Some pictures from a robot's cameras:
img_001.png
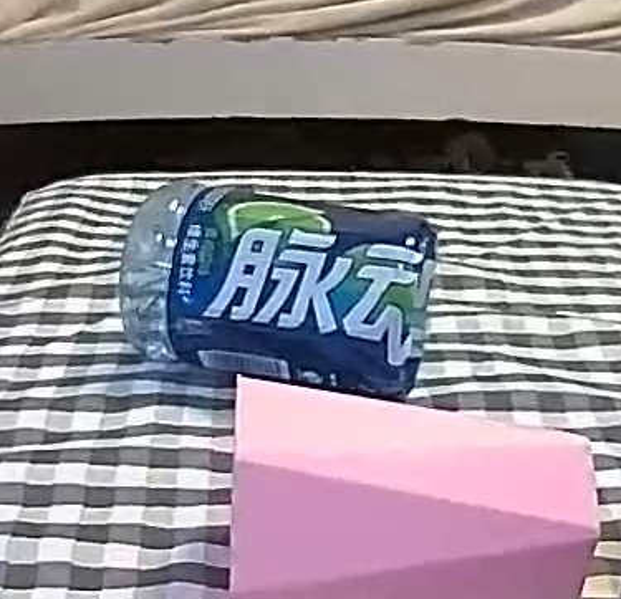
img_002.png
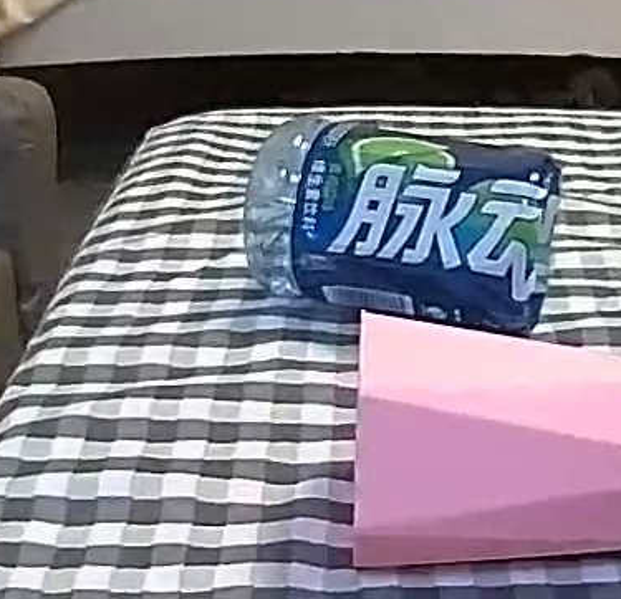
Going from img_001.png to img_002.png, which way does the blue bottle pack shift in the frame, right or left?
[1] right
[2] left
1
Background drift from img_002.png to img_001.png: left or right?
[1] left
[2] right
1
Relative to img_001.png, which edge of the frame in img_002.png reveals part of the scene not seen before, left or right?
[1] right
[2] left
2
